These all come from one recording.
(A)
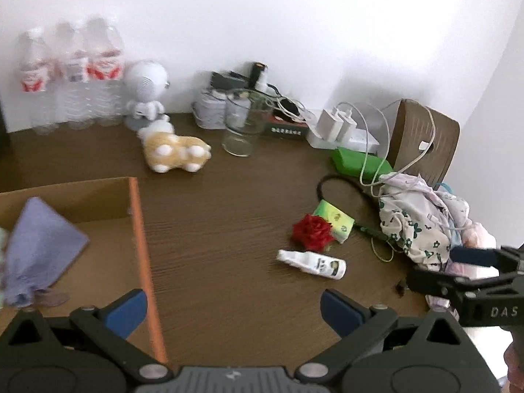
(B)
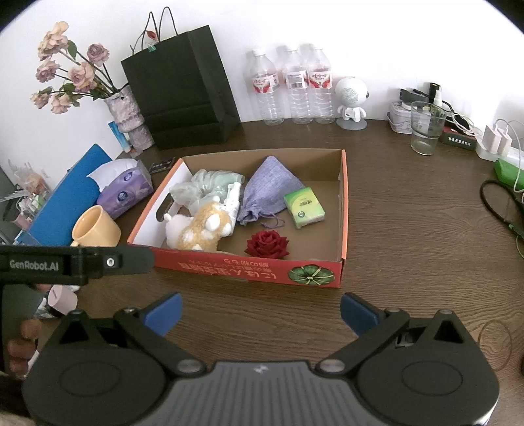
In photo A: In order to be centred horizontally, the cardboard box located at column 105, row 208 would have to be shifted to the right.
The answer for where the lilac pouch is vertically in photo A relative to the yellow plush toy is down.
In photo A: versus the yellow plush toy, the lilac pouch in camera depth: closer
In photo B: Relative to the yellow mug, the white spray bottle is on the right in the image.
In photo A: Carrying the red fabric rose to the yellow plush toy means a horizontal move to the left in the frame.
